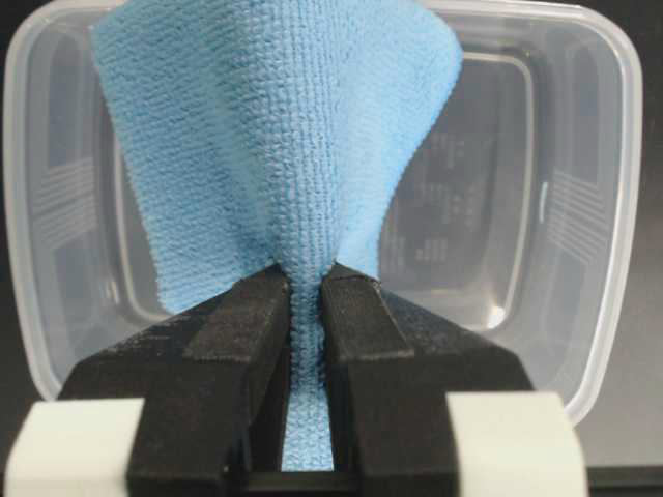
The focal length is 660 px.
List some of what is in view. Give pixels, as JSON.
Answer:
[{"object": "blue towel", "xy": [281, 155]}]

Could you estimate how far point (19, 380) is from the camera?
283 mm

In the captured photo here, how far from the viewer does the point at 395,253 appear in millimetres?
267

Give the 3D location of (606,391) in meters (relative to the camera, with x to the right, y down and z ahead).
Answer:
(0.124, 0.064, 0.285)

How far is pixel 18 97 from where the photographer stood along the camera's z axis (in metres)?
0.217

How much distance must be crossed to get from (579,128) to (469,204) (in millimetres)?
49

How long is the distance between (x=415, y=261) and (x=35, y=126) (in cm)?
15.1

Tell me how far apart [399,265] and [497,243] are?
0.132ft

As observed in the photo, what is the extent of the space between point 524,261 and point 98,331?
17.4cm

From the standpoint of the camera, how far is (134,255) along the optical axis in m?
0.265

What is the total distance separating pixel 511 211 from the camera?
0.262m

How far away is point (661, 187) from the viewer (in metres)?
0.258

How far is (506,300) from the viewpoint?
0.883 feet

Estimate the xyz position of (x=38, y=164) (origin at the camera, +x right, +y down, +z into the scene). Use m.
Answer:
(-0.100, -0.029, 0.234)

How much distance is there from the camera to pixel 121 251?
0.264 meters
